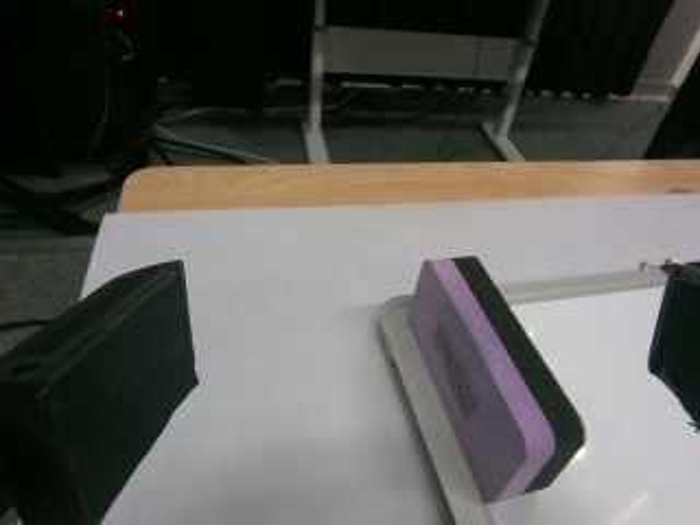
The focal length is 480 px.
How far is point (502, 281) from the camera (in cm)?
32.3
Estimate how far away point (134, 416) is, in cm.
7.1
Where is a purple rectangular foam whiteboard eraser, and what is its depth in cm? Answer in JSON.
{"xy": [517, 423], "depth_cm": 17.4}
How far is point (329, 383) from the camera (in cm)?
24.5
